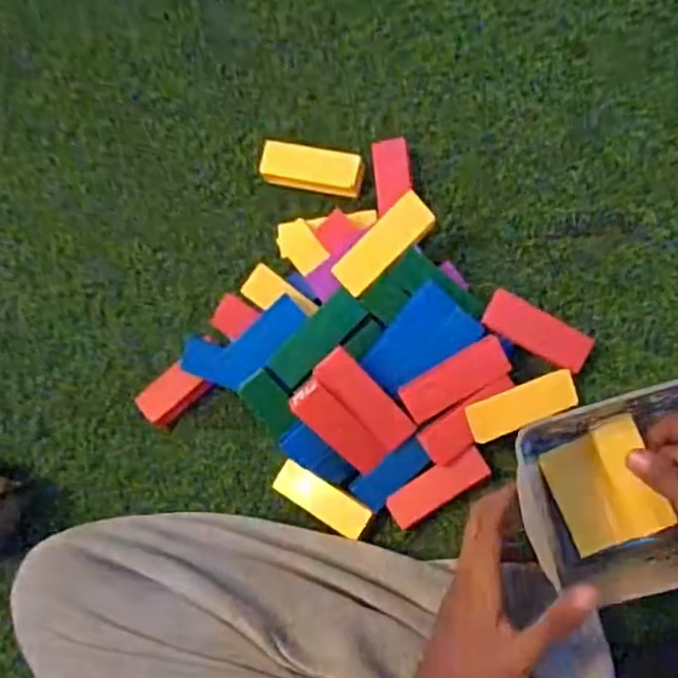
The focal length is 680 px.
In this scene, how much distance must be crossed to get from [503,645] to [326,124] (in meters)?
0.48

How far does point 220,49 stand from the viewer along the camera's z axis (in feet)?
2.39

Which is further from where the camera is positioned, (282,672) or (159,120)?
(159,120)

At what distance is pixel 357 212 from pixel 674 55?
28.7 centimetres

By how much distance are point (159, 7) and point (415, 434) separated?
0.48 meters

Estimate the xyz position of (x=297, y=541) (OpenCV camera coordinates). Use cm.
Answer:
(-3.3, 16.0, 51.7)

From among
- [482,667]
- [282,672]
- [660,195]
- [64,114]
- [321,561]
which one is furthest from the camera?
[64,114]

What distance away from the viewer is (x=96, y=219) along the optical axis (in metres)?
0.71

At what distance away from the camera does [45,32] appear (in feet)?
2.58

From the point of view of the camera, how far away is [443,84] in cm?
64.9

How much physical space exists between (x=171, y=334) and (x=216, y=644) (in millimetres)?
312

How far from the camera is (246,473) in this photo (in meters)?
0.60

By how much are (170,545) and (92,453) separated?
0.20 metres

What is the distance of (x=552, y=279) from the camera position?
0.57 m

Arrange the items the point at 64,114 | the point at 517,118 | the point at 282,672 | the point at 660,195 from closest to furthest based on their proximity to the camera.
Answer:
the point at 282,672, the point at 660,195, the point at 517,118, the point at 64,114

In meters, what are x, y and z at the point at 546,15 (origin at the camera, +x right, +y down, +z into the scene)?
(0.180, -0.261, 0.631)

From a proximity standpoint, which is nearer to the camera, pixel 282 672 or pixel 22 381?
pixel 282 672

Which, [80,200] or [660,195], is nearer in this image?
[660,195]

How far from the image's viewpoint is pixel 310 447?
547 millimetres

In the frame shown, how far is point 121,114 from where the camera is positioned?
0.74 m

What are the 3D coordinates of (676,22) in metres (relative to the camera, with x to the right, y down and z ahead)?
(0.278, -0.249, 0.593)

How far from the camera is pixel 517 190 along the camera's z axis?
1.977 feet

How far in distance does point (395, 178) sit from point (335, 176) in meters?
0.05
